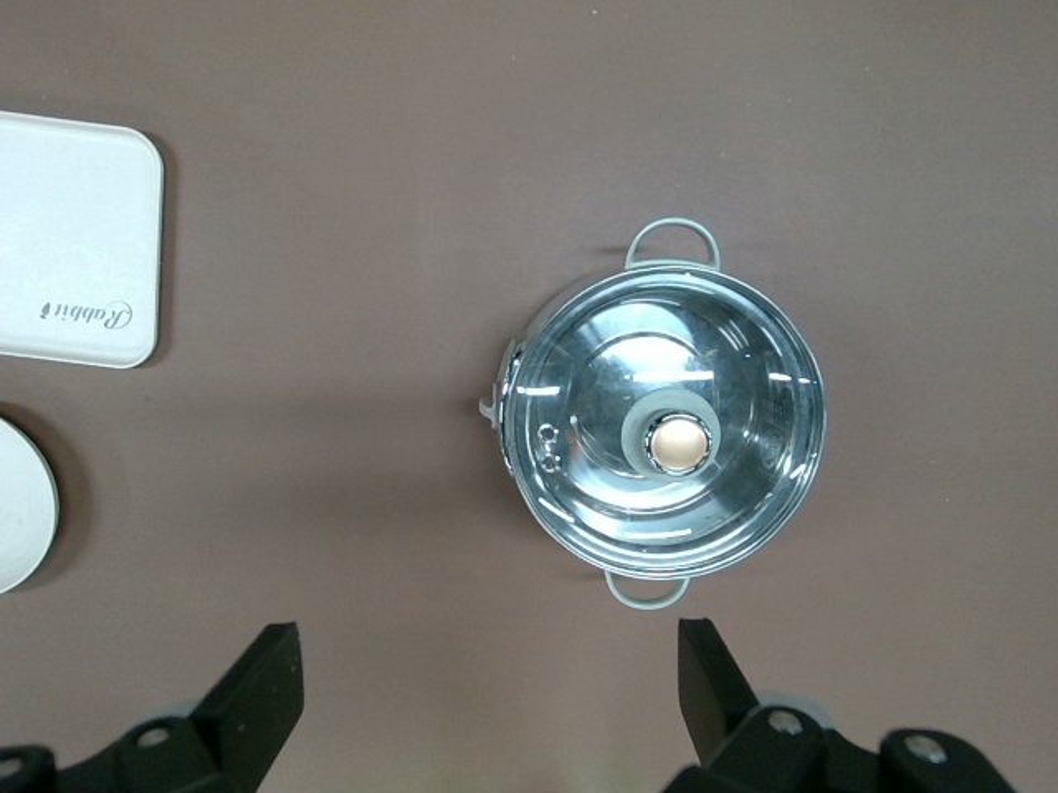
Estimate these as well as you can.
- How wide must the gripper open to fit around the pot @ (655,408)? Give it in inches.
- That'd be about 9.6 inches.
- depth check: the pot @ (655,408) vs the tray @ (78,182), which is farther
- The tray is further away.
